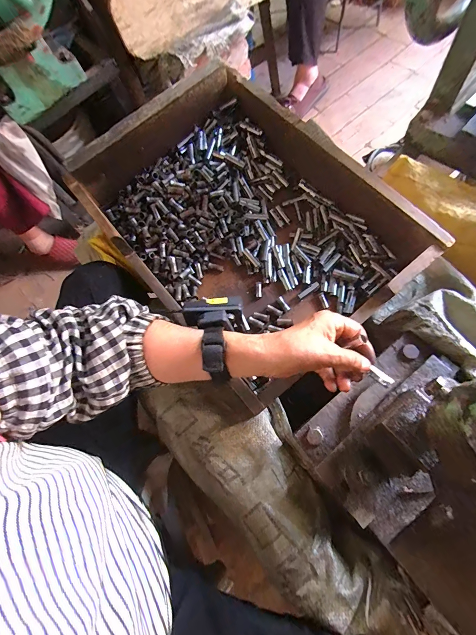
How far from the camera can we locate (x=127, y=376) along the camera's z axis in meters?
0.321

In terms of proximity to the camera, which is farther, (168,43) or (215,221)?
(168,43)

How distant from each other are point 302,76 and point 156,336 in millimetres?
1196

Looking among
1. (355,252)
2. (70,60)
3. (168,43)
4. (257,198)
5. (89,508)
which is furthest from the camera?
(168,43)

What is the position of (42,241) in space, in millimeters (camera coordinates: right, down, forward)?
(-651, -251, 1007)

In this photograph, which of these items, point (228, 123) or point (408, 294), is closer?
point (408, 294)

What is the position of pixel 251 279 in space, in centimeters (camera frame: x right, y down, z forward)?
(2.1, -6.0, 48.2)

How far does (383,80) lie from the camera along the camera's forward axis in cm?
115.8

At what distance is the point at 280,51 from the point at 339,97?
1.400 feet

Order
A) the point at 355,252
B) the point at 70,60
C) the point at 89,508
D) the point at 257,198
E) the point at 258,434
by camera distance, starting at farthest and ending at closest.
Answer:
the point at 70,60, the point at 257,198, the point at 355,252, the point at 258,434, the point at 89,508

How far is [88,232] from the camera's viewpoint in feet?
1.893

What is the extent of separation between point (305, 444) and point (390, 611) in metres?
0.177

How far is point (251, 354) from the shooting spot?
31.6 centimetres

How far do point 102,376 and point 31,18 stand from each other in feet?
2.400

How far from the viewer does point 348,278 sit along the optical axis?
1.493 feet

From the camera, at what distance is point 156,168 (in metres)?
0.512

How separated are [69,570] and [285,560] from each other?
0.248m

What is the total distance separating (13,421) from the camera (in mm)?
258

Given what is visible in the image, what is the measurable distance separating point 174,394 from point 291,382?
0.597 feet

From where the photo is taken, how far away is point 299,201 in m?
0.506

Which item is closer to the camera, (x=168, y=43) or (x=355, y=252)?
(x=355, y=252)

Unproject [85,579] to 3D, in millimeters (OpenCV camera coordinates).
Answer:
(-122, 210, 243)

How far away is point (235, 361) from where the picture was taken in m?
0.328
